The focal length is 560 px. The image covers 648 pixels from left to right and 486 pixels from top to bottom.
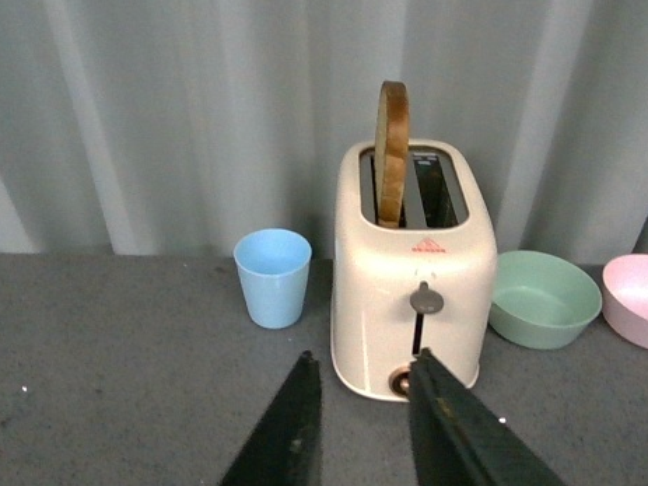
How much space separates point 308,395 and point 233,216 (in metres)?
0.588

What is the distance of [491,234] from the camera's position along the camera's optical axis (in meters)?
0.459

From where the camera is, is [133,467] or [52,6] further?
[52,6]

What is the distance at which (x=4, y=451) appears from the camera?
1.509 feet

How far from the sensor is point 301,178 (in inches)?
26.18

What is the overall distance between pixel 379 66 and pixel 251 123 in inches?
5.61

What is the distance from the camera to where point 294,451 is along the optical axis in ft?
0.234

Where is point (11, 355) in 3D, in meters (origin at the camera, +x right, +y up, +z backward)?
(-0.317, -0.114, -0.552)

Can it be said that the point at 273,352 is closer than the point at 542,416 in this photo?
No

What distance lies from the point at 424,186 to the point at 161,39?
306mm

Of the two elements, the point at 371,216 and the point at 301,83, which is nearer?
the point at 371,216

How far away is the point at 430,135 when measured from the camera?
629 mm

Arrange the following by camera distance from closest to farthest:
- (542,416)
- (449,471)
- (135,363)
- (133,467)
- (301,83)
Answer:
(449,471) → (133,467) → (542,416) → (135,363) → (301,83)

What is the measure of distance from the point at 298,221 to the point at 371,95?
18.8 cm

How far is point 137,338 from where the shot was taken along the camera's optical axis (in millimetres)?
577

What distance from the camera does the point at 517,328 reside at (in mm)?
561

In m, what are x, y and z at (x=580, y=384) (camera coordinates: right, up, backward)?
(0.244, -0.135, -0.536)

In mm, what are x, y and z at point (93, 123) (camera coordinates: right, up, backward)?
(-240, 124, -573)

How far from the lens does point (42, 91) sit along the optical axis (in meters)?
0.595

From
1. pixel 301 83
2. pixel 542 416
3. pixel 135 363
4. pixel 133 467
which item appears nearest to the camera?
pixel 133 467

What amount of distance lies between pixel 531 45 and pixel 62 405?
552 millimetres

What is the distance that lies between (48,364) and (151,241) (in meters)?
0.204

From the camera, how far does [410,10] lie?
0.530 meters
